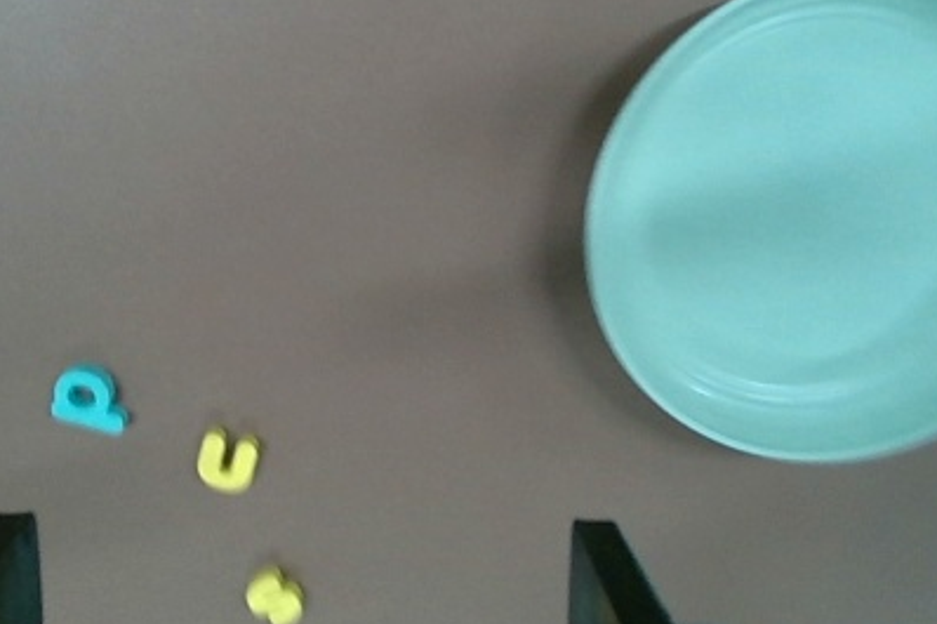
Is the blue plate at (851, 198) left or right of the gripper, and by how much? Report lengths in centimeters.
20 centimeters right.
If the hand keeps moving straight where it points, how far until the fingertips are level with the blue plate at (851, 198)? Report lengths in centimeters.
Looks like 20 centimeters.
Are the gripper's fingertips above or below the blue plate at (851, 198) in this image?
The gripper's fingertips appear below the blue plate at (851, 198) in the image.
